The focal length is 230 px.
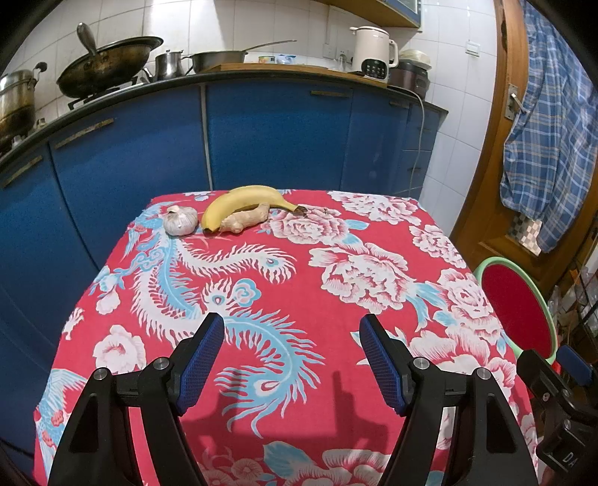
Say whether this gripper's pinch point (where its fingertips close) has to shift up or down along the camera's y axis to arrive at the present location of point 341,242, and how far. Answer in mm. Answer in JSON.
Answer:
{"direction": "up", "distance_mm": 53}

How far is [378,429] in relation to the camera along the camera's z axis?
0.138m

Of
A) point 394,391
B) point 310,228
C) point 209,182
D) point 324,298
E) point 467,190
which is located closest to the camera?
point 394,391

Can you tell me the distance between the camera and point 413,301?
240mm

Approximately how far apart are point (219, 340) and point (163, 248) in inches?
9.66

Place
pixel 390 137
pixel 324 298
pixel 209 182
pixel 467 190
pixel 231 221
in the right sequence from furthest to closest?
pixel 467 190 > pixel 390 137 > pixel 209 182 > pixel 231 221 > pixel 324 298

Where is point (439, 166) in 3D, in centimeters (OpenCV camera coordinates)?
(86.9, -52.9, 110.2)

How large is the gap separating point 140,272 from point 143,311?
0.068m

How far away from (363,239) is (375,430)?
25.4 cm

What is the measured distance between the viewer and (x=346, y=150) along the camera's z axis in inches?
29.03

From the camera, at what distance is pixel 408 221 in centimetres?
37.4

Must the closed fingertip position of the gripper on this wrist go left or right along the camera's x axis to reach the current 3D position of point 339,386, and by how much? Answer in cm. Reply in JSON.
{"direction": "right", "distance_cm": 3.9}

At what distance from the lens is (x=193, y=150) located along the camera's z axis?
47.1cm

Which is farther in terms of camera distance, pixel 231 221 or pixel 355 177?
pixel 355 177

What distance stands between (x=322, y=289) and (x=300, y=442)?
0.161 metres

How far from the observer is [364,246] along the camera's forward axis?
31.4 cm

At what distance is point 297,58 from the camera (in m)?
0.846

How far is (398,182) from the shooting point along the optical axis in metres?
1.051

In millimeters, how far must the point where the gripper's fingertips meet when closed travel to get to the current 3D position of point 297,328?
91

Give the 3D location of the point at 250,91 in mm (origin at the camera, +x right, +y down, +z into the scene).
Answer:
(-105, -397, 449)

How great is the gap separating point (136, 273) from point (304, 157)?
576 mm

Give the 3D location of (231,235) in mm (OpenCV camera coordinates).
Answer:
(-89, -29, 321)

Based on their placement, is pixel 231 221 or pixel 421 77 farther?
pixel 421 77

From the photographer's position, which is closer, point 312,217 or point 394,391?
point 394,391

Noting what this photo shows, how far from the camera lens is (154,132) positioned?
0.388m

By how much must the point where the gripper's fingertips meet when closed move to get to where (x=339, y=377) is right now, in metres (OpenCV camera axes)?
(0.040, 0.070, 0.047)

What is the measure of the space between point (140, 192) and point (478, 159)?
1.478 metres
